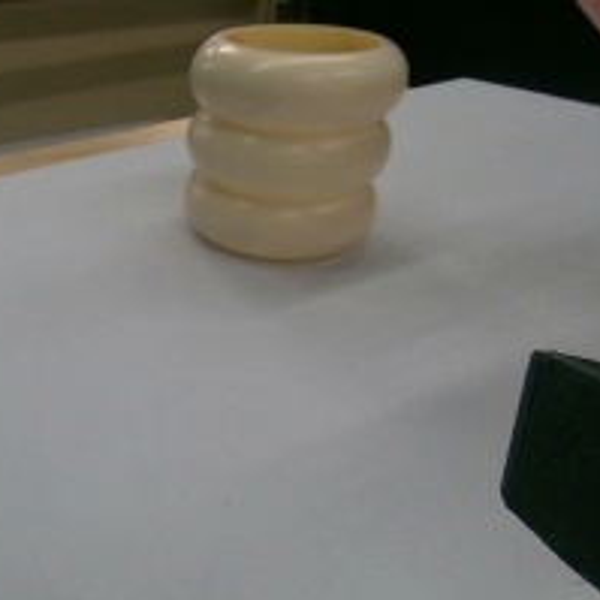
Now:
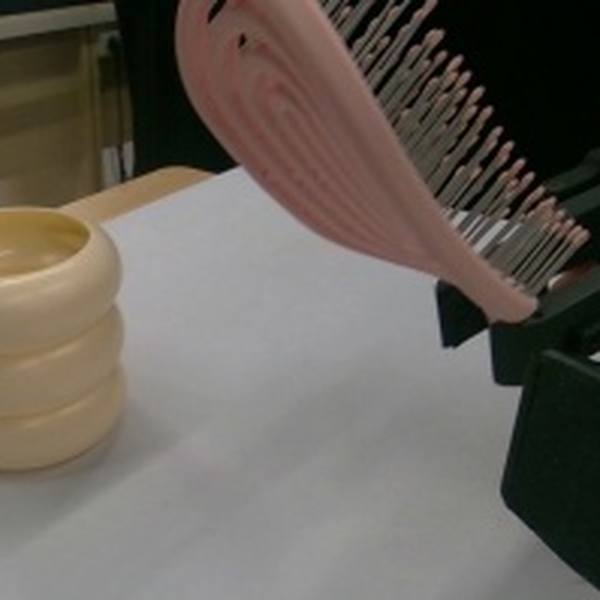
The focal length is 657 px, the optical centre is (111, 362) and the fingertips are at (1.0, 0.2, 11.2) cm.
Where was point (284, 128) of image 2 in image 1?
out of view
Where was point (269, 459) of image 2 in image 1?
[512, 281]
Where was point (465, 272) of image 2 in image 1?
out of view
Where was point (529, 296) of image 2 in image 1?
out of view
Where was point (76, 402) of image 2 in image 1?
[332, 202]
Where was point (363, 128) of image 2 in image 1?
out of view
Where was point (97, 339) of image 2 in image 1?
[367, 142]
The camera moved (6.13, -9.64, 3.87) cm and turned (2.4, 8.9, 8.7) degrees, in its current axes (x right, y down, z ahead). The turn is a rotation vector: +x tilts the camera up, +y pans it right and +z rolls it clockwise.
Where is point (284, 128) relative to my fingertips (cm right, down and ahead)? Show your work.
Same point in image 1: out of view, so can't triangulate
Depth ≈ 14.5 cm
Right of the camera = (x − centre x) × depth ÷ focal length = (284 − 111) × 14.5 ÷ 657 = 3.8 cm
Down from the camera = (y − centre y) × depth ÷ focal length = (128 − 362) × 14.5 ÷ 657 = -5.2 cm
Offset = (right, down, depth) − fingertips = (3.8, -5.2, 14.5) − (1.0, 0.2, 11.2) = (2.8, -5.4, 3.3) cm
Is that point where the fingertips would close? no
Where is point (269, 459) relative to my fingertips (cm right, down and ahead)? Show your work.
Same point in image 1: (512, 281)
Lens distortion: small
Without the rotation = (512, 281) rotated by (-2.4, -8.9, -8.7) degrees = (369, 266)
Shift in y = 266 − 459 = -193 px
Pixels from centre = 266 − 362 = -96 px
Depth = (focal length × move down − pixels from centre × move ahead) ÷ shift = (657 × (-9.64) − (-96) × 3.87) ÷ (-193) = (-6333.48 − (-371.52)) ÷ (-193) = -5961.96 ÷ (-193) = 30.9 cm
Right of the camera = (x − centre x) × depth ÷ focal length = (269 − 111) × 30.9 ÷ 657 = 7.4 cm
Down from the camera = (y − centre y) × depth ÷ focal length = (459 − 362) × 30.9 ÷ 657 = 4.6 cm
Offset = (right, down, depth) − fingertips = (7.4, 4.6, 30.9) − (1.0, 0.2, 11.2) = (6.4, 4.4, 19.7) cm
Is that point where the fingertips would close? no
